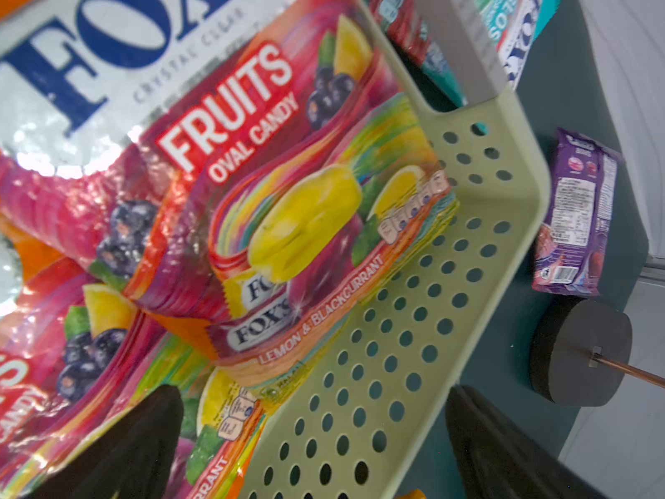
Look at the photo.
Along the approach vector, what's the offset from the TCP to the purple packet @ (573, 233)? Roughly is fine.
Close to 20 centimetres.

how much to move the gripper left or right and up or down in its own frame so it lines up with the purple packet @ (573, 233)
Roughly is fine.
Move 27 centimetres right and 3 centimetres down.

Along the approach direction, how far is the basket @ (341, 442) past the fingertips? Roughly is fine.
Close to 3 centimetres.

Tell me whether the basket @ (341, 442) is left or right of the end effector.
That's right.

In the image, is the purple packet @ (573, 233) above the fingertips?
Yes.

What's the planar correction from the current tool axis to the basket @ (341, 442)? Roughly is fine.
Move 2 centimetres right and 7 centimetres down.

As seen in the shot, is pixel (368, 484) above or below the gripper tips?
Pixel (368, 484) appears below the gripper tips in the shot.

